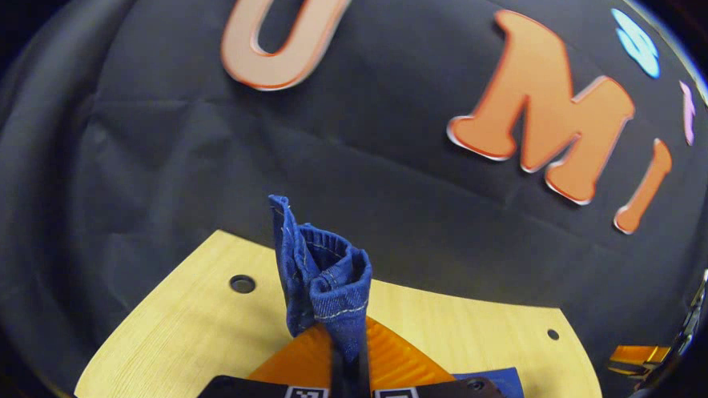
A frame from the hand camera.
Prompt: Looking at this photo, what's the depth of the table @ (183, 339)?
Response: 291 millimetres

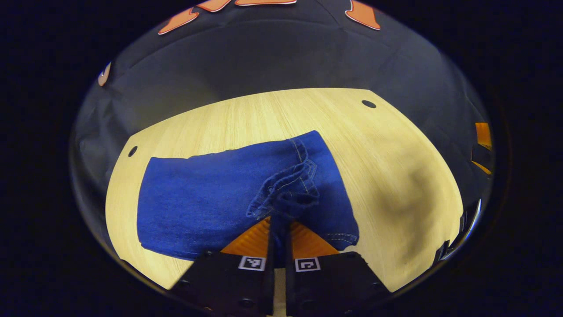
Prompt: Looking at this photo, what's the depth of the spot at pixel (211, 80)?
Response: 318 millimetres

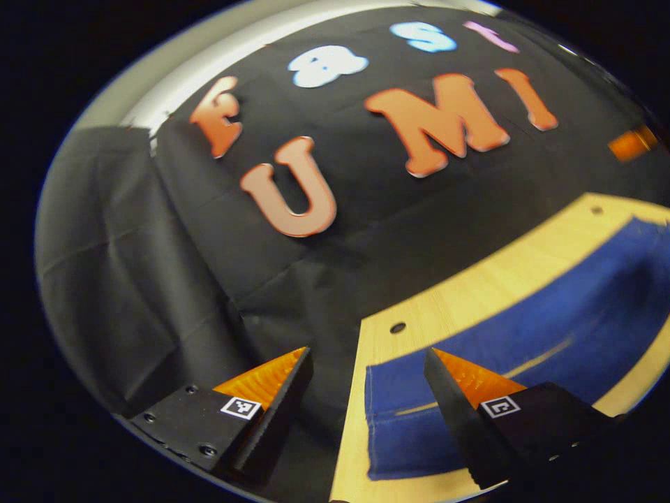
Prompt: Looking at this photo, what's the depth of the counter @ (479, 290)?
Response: 505 millimetres

